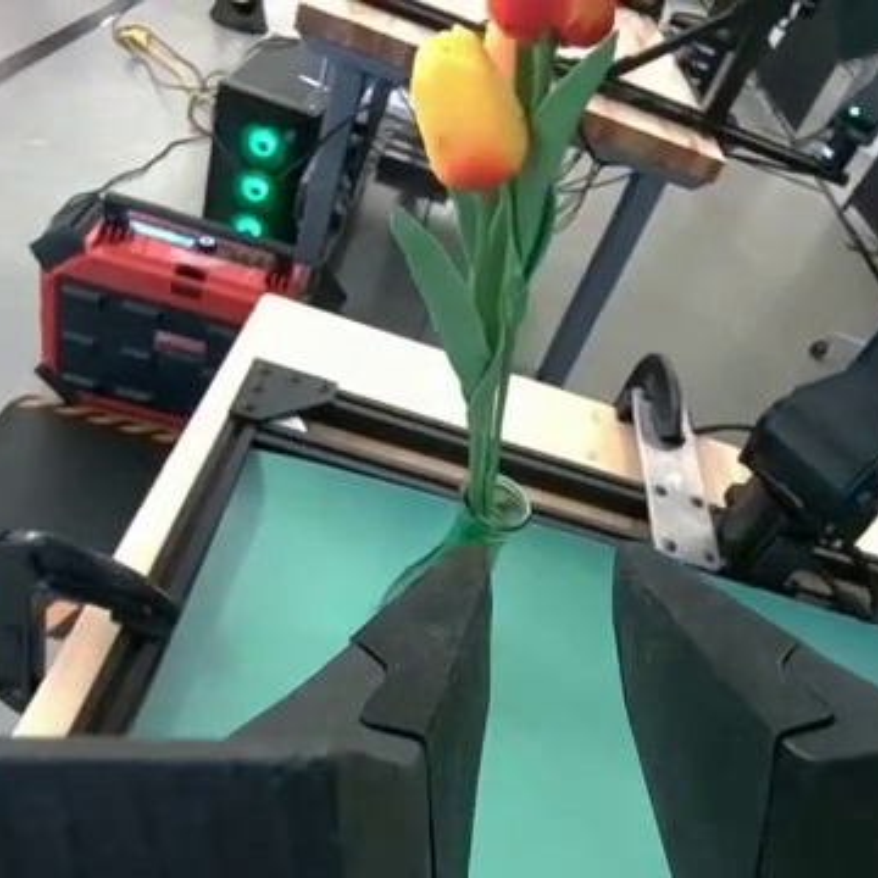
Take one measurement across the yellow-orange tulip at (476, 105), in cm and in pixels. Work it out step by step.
Actual size ≈ 2.8 cm
Opposite edges: (419, 127), (513, 92)
Size in pixels = √((513 − 419)² + (127 − 92)²) = 100 px
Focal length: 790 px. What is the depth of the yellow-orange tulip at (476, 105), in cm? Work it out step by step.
Distance from the camera = focal length × actual size ÷ size in pixels = 790 × 2.8 ÷ 100 = 22.1 cm
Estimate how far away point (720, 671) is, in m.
0.069
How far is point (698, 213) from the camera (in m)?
3.584
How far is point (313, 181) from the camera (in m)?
1.491
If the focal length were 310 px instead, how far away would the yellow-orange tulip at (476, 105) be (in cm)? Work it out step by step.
Distance from the camera = focal length × actual size ÷ size in pixels = 310 × 2.8 ÷ 100 = 8.7 cm
